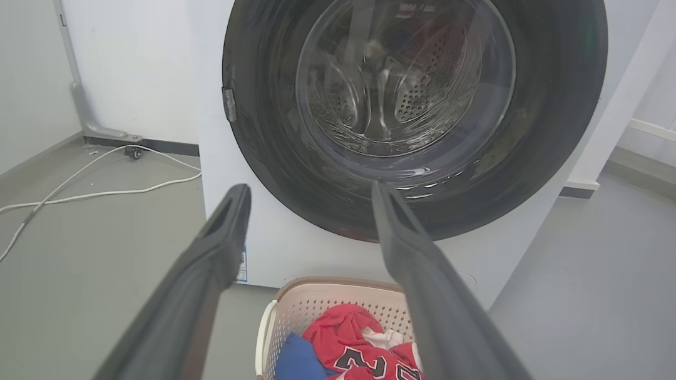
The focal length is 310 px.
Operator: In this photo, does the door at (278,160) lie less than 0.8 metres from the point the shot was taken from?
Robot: Yes
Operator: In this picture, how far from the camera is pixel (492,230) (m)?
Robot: ~0.575 metres
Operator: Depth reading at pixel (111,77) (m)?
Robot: ~1.003 metres
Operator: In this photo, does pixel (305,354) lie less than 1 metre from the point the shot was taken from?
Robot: Yes
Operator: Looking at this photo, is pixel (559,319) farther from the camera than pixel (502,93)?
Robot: Yes
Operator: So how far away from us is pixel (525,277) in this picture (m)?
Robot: ~0.853 metres
